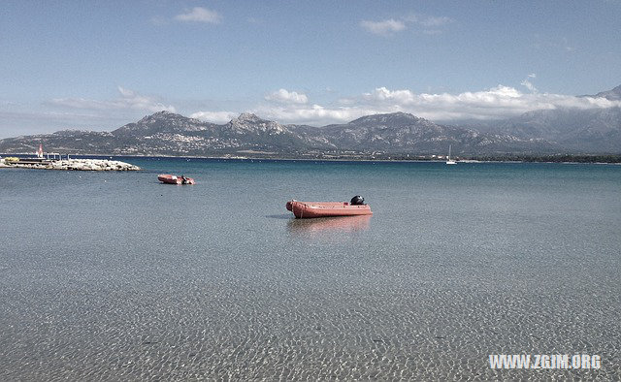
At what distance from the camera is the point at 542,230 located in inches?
1593

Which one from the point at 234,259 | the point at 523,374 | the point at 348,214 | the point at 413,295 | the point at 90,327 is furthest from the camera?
the point at 348,214

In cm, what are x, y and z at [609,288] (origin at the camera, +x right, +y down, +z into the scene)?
(1428, 465, 2264)

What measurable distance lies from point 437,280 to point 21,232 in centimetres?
3061

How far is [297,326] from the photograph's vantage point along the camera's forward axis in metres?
17.4

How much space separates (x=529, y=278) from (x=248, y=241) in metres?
18.2

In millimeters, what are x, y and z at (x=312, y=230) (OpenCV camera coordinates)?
(204, 3308, 39938)

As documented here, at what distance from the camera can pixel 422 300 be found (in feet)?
67.7

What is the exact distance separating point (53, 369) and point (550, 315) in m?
17.7

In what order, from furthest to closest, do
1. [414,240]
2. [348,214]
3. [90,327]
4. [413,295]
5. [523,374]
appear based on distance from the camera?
[348,214] > [414,240] > [413,295] > [90,327] > [523,374]

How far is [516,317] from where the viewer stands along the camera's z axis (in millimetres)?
18578

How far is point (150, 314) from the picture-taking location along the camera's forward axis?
60.0 feet

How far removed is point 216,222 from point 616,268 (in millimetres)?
30396

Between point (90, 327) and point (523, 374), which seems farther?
point (90, 327)

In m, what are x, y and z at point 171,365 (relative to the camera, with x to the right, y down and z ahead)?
(-4.18, 5.23, 14.24)

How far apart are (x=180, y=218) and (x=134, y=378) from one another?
107ft

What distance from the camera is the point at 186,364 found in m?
14.3

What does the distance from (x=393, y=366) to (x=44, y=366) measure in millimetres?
10347

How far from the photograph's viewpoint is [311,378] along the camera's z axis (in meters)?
13.6

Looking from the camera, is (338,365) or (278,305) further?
(278,305)

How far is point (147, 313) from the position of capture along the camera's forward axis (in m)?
18.4

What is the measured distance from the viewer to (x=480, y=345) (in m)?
15.9

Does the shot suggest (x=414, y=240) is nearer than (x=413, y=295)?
No
